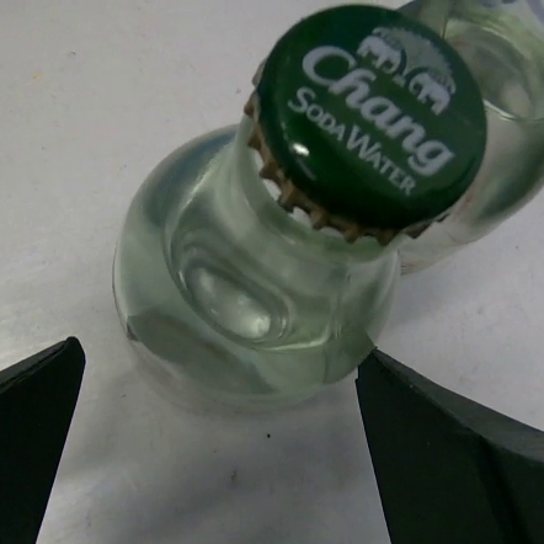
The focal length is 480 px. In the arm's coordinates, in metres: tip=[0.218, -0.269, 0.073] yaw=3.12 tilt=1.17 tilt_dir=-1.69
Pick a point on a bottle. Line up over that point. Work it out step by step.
Bottle: pixel (529, 52)
Spot straight below the gripper: (217, 355)
Gap right in the picture ≈ 0.041 m
Gap up in the picture ≈ 0.045 m
Picture right, in the arm's axes = (cos(yaw), sin(yaw)) = (cos(3.12), sin(3.12)) = (-1.000, 0.022)
Picture up, in the arm's axes = (-sin(yaw), cos(yaw)) = (-0.022, -1.000)
Move = gap right × picture right + gap up × picture up = 0.041 × (-1.000, 0.022) + 0.045 × (-0.022, -1.000) = (-0.042, -0.044) m
Goal = tip + move = (0.218, -0.269) + (-0.042, -0.044) = (0.176, -0.313) m
Distance to move = √((-0.042)² + (-0.044)²) = 0.061 m
Lined up already (within 0.02 m)? 0.061 ≥ 0.02, so no
